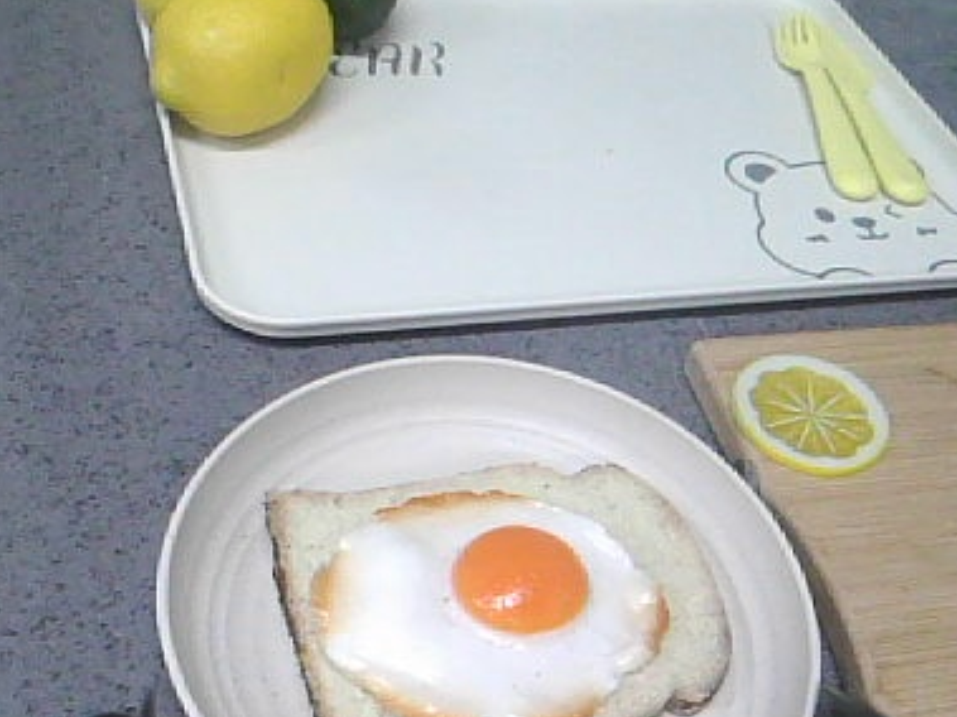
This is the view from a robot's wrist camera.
If the lime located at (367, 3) were picked up and set down at the white tray located at (564, 142), it would have traveled across the image to the right.
Which way the lime moves to reach the lemon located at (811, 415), left or right in the image: right.
The vertical direction in the picture that takes the white tray located at (564, 142) to the lemon is down.
